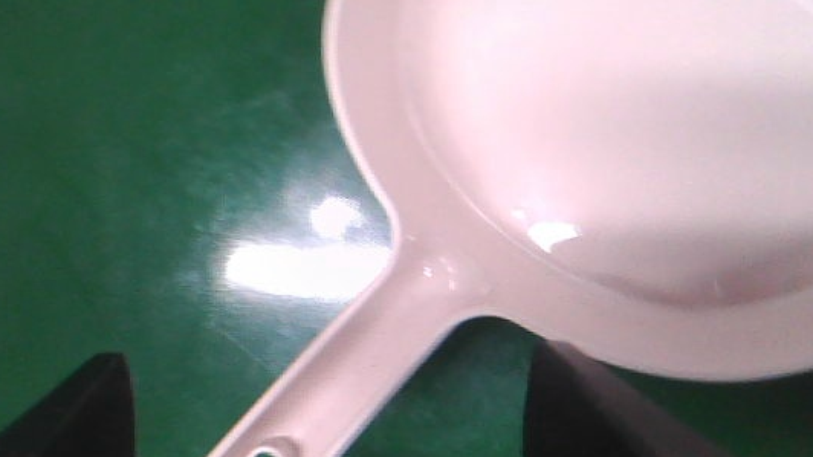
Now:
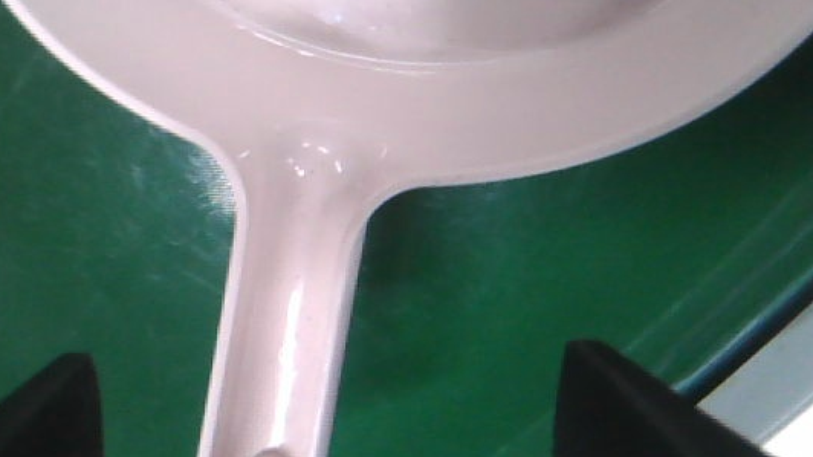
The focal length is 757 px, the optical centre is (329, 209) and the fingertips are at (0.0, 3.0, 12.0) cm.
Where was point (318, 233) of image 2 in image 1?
[415, 314]
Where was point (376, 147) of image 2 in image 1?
[483, 285]
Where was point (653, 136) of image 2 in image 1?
[667, 375]
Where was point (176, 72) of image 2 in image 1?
[391, 163]
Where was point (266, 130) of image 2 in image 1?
[429, 235]
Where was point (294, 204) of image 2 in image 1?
[411, 287]
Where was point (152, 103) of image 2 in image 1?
[374, 170]
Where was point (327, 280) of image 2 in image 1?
[406, 346]
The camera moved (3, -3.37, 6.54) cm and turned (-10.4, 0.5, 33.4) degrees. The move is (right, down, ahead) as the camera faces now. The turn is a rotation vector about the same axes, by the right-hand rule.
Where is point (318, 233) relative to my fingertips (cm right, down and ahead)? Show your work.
In image 1: (415, 314)
Lens distortion: small
Corrected for the turn = (415, 314) rotated by (10.4, -0.5, -33.4) degrees = (413, 121)
Disparity in y = 121 - 233 = -112 px
Pixels from centre = 121 - 209 = -88 px
Depth = (focal length * move down - pixels from centre * move ahead) / disparity = (757 * (-3.37) - (-88) * 6.54) / (-112) = (-2551.09 - (-575.52)) / (-112) = -1975.57 / (-112) = 17.6 cm
Right of the camera = (x - centre x) * depth / focal length = (318 - 329) * 17.6 / 757 = -0.3 cm
Down from the camera = (y - centre y) * depth / focal length = (233 - 209) * 17.6 / 757 = 0.6 cm
Offset = (right, down, depth) - fingertips = (-0.3, 0.6, 17.6) - (0.0, 3.0, 12.0) = (-0.3, -2.4, 5.6) cm
Would the fingertips close on that exact spot? no
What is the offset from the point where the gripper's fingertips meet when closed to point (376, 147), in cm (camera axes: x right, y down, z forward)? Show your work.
In image 1: (483, 285)
Lens distortion: small
Corrected for the turn = (483, 285) rotated by (10.4, -0.5, -33.4) degrees = (455, 59)
Disparity in y = 59 - 147 = -88 px
Pixels from centre = 59 - 209 = -150 px
Depth = (focal length * move down - pixels from centre * move ahead) / disparity = (757 * (-3.37) - (-150) * 6.54) / (-88) = (-2551.09 - (-981)) / (-88) = -1570.09 / (-88) = 17.8 cm
Right of the camera = (x - centre x) * depth / focal length = (376 - 329) * 17.8 / 757 = 1.1 cm
Down from the camera = (y - centre y) * depth / focal length = (147 - 209) * 17.8 / 757 = -1.5 cm
Offset = (right, down, depth) - fingertips = (1.1, -1.5, 17.8) - (0.0, 3.0, 12.0) = (1.1, -4.5, 5.8) cm
Would the fingertips close on that exact spot? no
